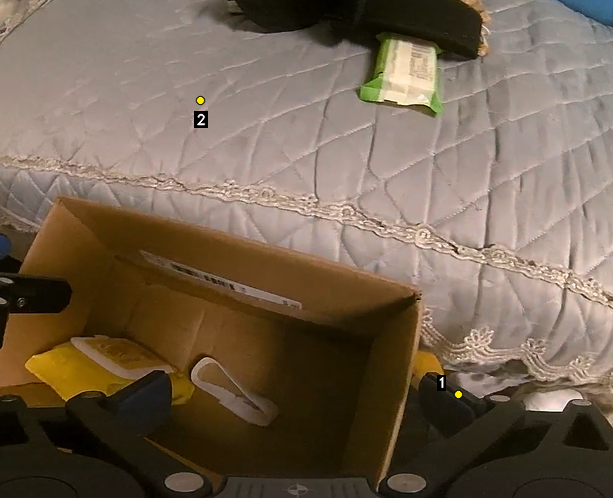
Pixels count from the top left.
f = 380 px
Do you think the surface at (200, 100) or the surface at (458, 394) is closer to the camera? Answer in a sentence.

Measured from the camera, the closer of the surface at (200, 100) and the surface at (458, 394) is the surface at (458, 394).

